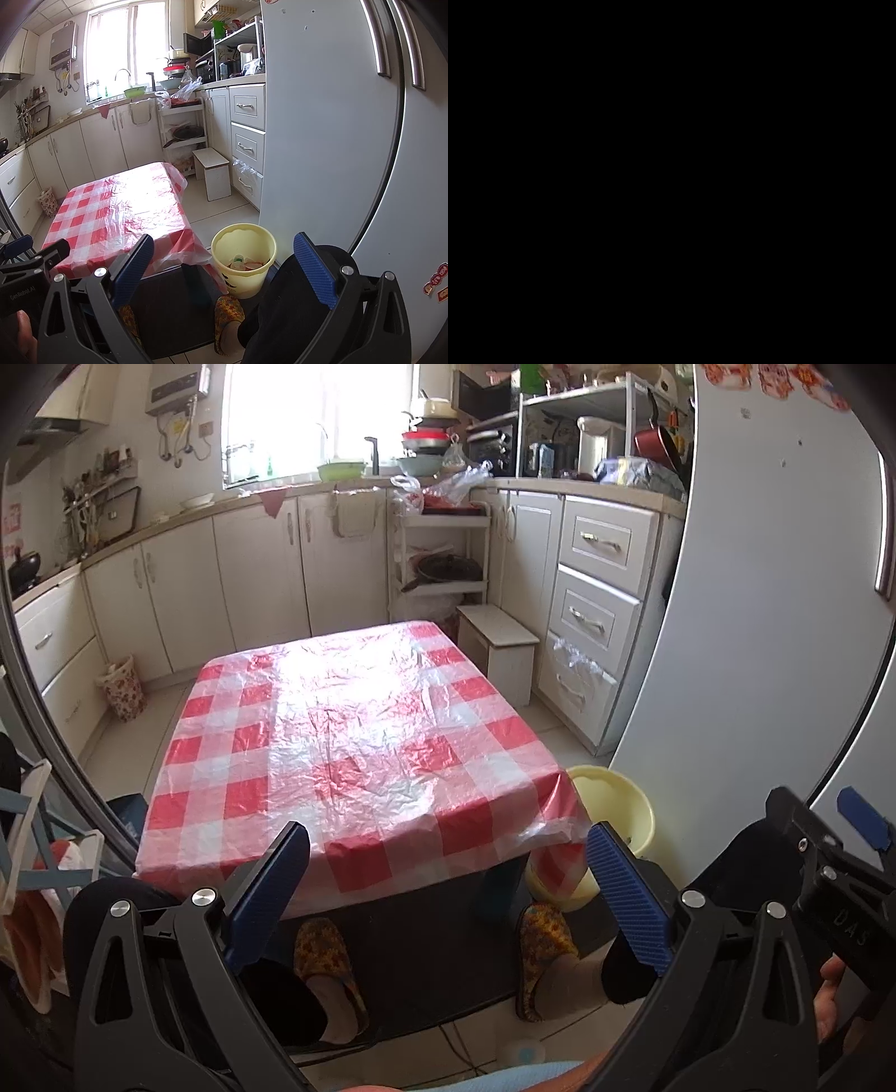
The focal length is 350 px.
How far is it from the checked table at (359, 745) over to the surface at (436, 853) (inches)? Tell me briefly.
My estimate is 6.4 inches.
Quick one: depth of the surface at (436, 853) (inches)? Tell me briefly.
About 12.3 inches.
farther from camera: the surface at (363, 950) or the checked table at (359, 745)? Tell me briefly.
Looks like the surface at (363, 950).
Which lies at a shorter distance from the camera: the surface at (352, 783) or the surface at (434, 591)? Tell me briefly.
Going with the surface at (352, 783).
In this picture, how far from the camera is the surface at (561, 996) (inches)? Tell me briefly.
Looks like 15.0 inches.
